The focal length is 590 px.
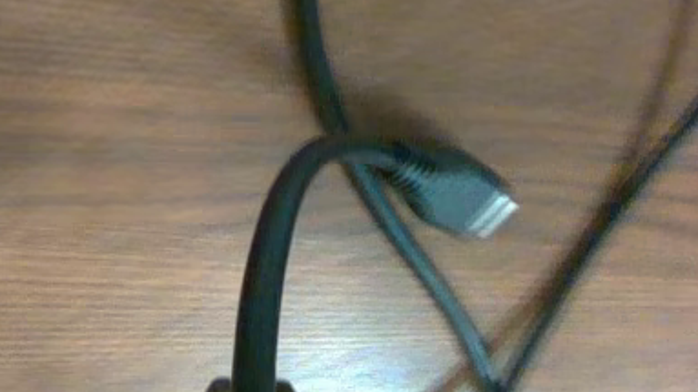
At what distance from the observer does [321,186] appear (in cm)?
15.7

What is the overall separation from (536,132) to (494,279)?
0.047m

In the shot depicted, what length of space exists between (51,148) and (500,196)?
0.119 m

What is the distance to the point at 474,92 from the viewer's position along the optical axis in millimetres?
177

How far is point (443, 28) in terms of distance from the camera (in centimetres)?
16.9

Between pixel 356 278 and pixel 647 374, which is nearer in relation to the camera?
pixel 356 278

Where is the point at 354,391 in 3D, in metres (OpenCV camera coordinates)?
(0.001, 0.055, 0.170)

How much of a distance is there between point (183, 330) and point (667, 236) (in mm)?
173

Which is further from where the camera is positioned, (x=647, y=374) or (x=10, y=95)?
(x=647, y=374)

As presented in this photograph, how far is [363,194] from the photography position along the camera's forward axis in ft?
0.534

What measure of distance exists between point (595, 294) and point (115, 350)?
15.6 centimetres

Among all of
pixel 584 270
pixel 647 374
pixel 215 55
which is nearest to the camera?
pixel 215 55

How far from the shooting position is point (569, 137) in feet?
0.644

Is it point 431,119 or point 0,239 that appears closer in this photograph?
point 0,239

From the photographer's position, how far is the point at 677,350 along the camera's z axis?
0.769 feet

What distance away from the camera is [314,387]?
0.536ft

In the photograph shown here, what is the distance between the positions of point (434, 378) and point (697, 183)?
122 mm

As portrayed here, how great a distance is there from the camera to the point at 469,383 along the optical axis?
19.0 cm

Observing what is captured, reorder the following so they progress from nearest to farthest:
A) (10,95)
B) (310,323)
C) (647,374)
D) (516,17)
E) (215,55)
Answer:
(10,95)
(215,55)
(310,323)
(516,17)
(647,374)

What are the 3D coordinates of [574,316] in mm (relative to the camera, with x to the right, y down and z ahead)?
(73, 40, 207)

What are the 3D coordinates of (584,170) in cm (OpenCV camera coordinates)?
(7.4, -0.8, 20.1)

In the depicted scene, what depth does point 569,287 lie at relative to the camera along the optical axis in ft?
0.670

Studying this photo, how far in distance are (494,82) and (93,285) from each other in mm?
124
